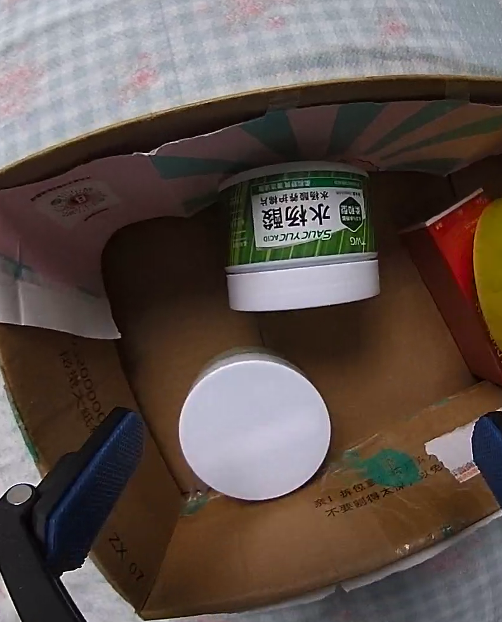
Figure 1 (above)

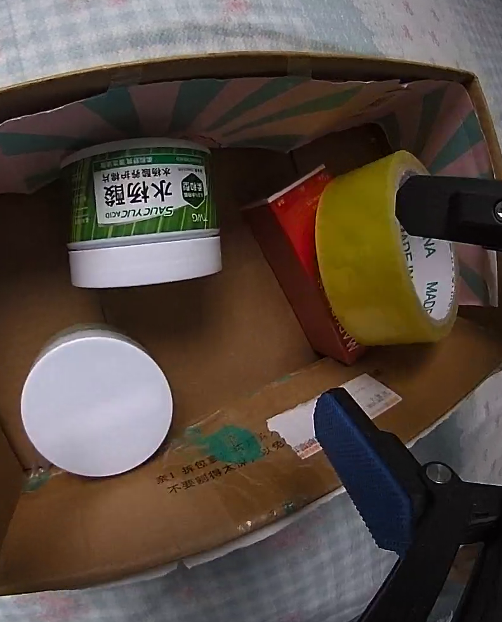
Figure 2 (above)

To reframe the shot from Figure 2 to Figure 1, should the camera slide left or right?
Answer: left
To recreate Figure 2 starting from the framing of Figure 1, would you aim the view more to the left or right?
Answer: right
